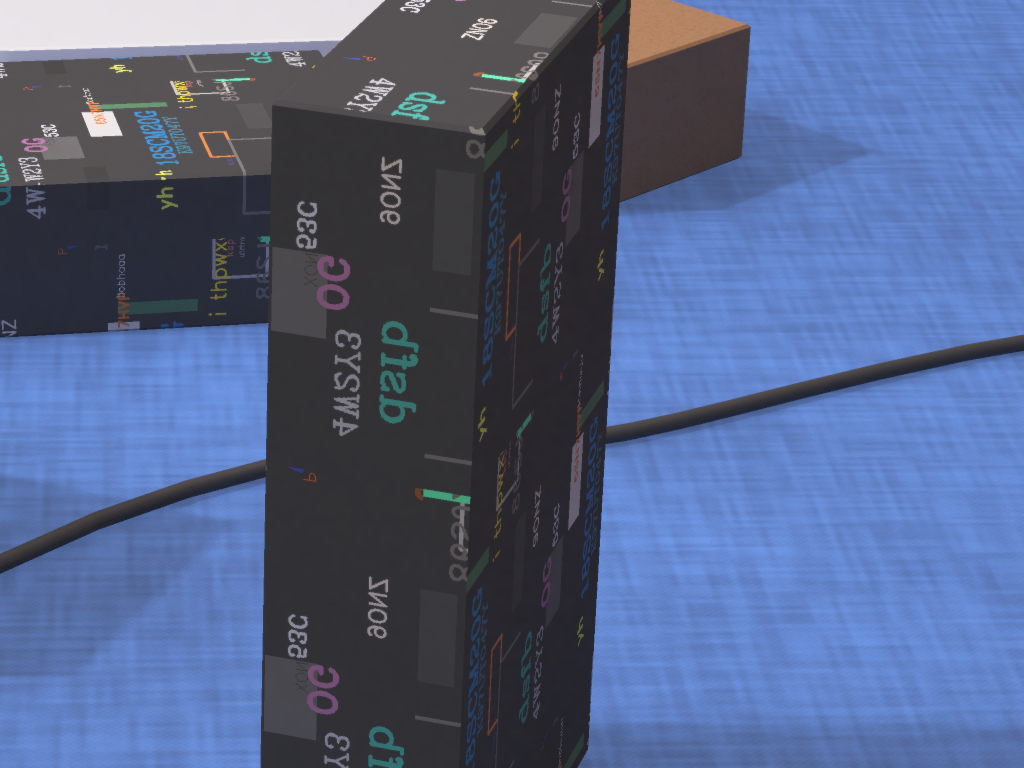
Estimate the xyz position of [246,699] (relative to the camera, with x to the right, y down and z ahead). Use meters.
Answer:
(-0.053, 0.063, 0.764)

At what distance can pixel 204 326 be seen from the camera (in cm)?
93.6

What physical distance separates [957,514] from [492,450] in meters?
0.24

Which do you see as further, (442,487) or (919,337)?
(919,337)

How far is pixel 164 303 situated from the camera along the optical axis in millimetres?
930

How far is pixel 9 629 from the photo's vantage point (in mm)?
787

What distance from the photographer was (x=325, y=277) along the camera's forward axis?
622 mm

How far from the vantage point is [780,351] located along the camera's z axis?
0.94m

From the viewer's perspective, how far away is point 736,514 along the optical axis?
0.85m

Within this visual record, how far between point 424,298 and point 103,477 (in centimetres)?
25.2

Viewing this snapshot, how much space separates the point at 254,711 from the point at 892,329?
25.4cm

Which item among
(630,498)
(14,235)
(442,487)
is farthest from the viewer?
(14,235)

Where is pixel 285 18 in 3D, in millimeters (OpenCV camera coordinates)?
(-68, -109, 1145)

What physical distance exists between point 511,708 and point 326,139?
123 mm

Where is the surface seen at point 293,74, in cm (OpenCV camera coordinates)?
(-5.6, -8.0, 98.8)

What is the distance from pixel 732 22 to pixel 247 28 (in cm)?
16.6

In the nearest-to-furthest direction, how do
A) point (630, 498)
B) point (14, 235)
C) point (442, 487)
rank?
point (442, 487) < point (630, 498) < point (14, 235)

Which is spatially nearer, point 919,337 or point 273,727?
point 273,727

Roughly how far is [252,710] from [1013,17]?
0.51m

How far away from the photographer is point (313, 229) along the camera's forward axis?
61.9cm

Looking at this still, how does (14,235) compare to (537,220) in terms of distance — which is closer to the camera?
(537,220)

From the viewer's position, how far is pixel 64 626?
0.79 m

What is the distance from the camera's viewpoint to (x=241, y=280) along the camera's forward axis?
3.059 feet
